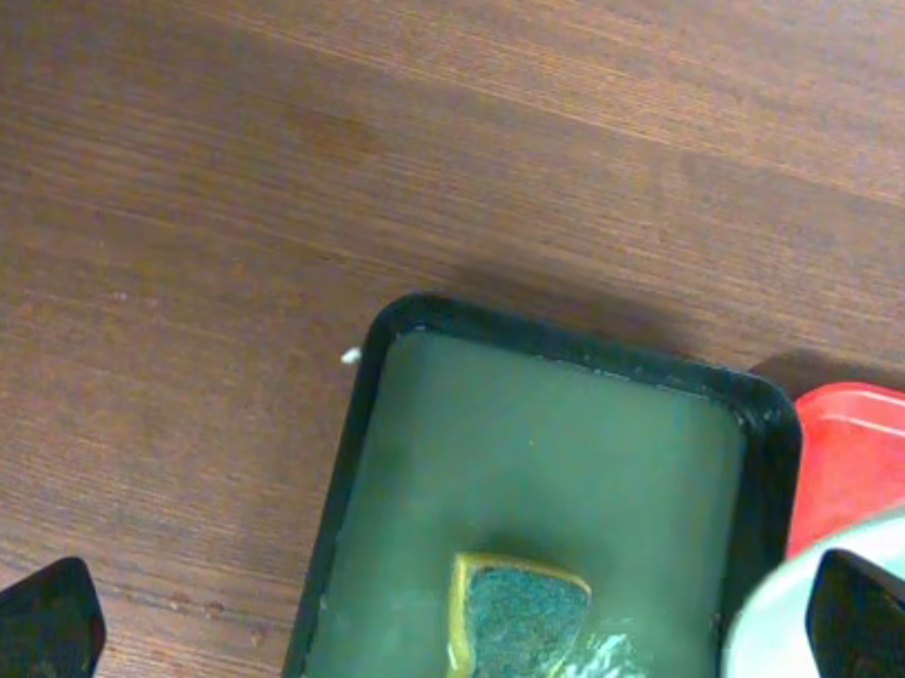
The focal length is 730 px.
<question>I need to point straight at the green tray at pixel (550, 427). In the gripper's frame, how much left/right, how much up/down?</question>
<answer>Right: 4.1 cm, down: 10.9 cm</answer>
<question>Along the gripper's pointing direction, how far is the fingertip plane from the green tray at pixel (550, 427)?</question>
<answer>20.8 cm</answer>
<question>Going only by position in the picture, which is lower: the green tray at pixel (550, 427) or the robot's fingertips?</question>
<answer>The robot's fingertips</answer>
